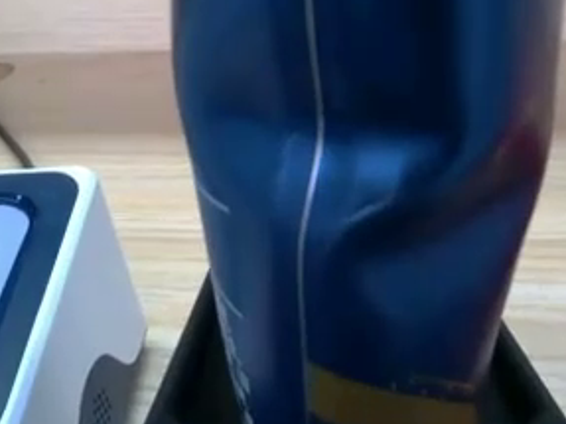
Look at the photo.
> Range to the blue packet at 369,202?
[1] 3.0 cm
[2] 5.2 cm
2
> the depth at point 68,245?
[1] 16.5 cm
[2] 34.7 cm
1
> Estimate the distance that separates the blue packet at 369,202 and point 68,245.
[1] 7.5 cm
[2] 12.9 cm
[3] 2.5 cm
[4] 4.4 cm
2
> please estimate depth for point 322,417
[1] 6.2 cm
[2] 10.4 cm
1
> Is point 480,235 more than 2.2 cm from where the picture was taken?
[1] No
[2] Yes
2
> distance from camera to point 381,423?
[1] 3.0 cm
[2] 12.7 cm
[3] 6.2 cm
3
